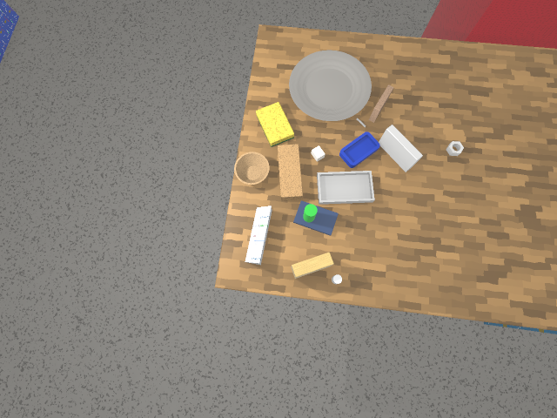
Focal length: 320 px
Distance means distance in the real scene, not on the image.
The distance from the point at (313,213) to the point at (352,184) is 16 centimetres.
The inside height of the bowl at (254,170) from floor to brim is 3 centimetres.
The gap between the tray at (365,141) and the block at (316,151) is 4 centimetres.
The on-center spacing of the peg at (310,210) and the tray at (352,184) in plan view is 12 centimetres.
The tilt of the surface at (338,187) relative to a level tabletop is 0 degrees.
